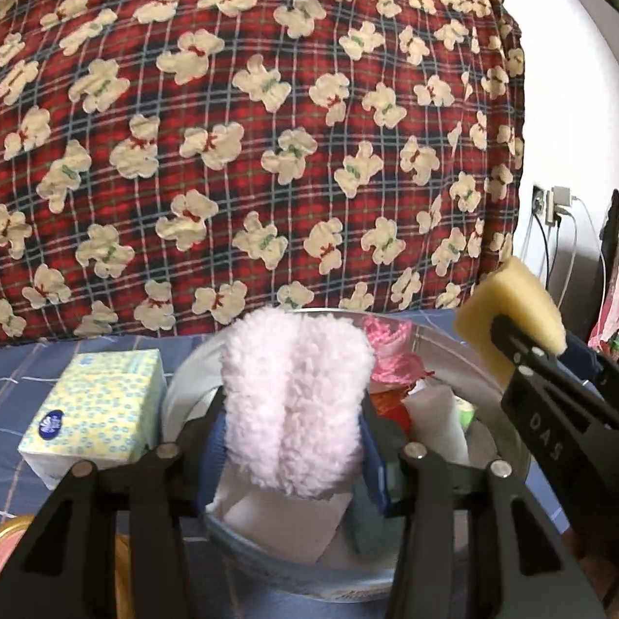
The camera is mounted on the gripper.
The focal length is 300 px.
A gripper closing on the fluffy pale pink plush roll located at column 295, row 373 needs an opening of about forty-eight millimetres.
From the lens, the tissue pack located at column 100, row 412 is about one hundred sixty-seven millimetres away.
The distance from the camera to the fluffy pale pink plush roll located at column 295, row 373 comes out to one hundred eight millimetres.
